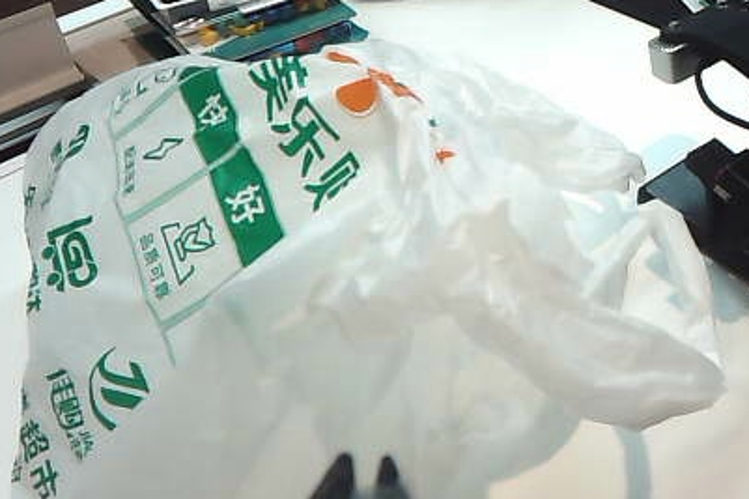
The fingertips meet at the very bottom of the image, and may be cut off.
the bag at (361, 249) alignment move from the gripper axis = 0.8 inches to the left / 3.1 inches down.
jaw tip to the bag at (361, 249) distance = 6.9 inches.
